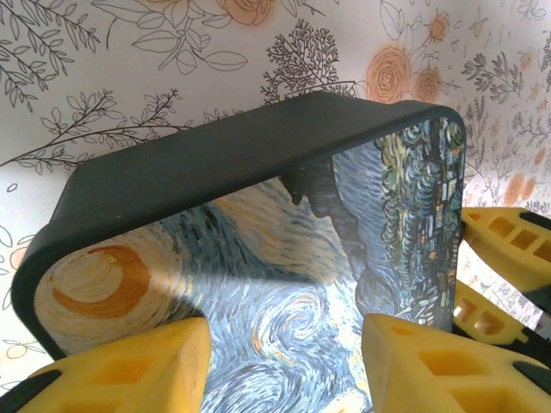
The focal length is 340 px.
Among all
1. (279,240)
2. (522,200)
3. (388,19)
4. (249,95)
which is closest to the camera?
(279,240)

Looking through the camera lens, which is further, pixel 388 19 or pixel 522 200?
pixel 522 200

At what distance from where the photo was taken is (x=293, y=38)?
0.165 meters

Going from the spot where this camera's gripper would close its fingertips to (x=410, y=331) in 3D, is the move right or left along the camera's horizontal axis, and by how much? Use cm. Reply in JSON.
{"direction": "right", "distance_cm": 2.9}

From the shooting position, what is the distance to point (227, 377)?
0.101 m

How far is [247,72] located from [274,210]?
0.098 metres

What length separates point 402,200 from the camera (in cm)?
10.3

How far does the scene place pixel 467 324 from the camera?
0.537ft

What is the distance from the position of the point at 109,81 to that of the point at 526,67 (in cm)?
34.6

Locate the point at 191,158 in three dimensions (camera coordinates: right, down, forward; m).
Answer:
(-0.027, -0.015, 0.105)

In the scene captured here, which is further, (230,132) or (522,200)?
(522,200)

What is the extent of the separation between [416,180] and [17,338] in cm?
16.9

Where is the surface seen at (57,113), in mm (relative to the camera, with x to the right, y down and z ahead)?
(-82, -35, 123)

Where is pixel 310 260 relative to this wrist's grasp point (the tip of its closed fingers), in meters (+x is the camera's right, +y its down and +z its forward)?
(0.007, -0.019, 0.004)

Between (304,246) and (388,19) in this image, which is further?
(388,19)

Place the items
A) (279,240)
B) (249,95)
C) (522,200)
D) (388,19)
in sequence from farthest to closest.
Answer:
(522,200), (388,19), (249,95), (279,240)

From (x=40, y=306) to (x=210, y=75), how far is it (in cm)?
11.4

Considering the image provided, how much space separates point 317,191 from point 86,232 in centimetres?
5.5

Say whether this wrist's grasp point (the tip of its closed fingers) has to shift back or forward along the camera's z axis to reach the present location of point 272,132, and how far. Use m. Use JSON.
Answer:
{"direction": "forward", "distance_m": 0.021}

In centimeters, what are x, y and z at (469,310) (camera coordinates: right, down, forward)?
(9.7, 5.3, 16.9)

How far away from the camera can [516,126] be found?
0.326 meters

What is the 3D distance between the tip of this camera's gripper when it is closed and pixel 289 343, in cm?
1.7

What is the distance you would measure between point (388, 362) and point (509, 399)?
2.1 centimetres

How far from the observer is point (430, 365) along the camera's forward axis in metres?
0.071

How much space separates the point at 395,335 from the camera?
74 millimetres

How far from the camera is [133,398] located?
0.055m

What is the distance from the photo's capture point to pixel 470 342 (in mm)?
71
